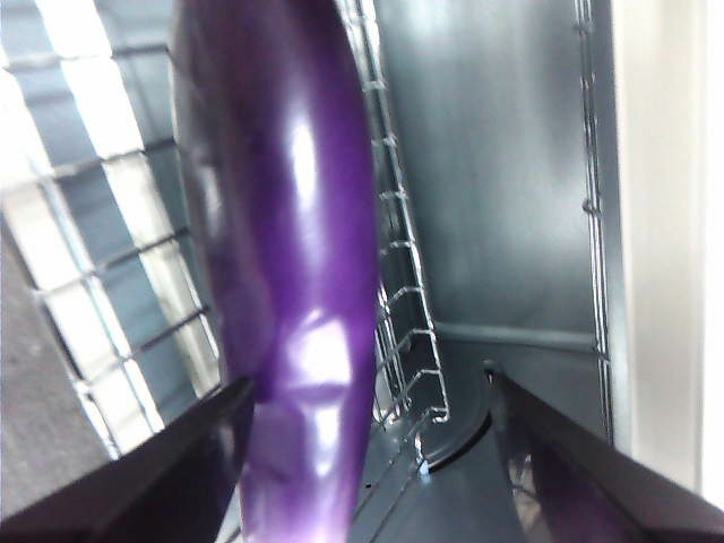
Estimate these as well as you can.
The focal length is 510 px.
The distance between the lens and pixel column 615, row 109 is 12.0 centimetres.
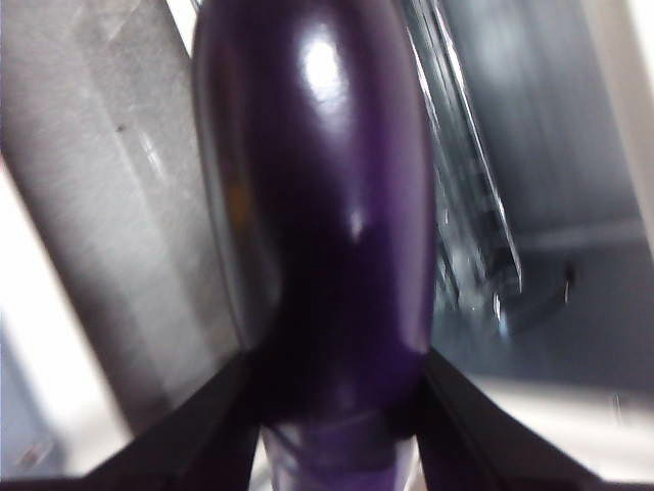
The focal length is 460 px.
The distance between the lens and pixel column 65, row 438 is 19.2 centimetres.
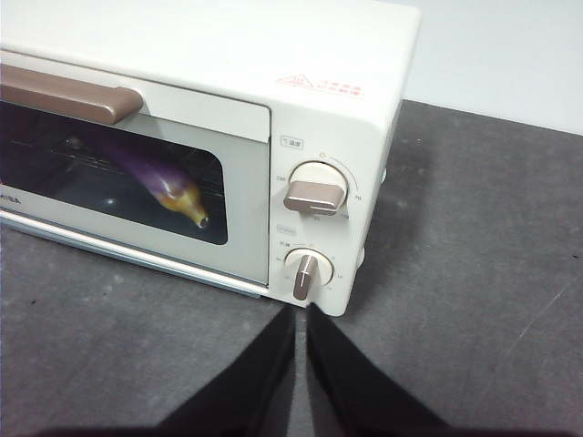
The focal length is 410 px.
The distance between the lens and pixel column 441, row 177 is 52.2 centimetres.
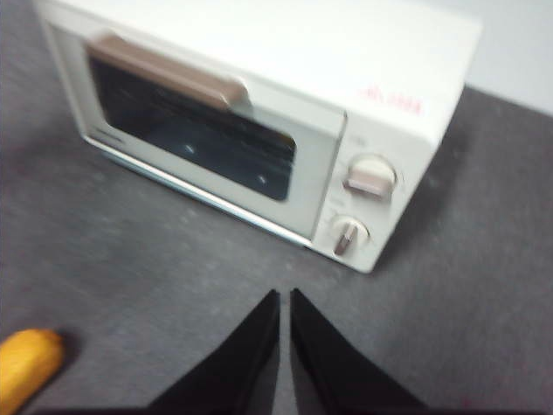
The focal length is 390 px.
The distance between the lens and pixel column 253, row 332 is 9.0 centimetres.
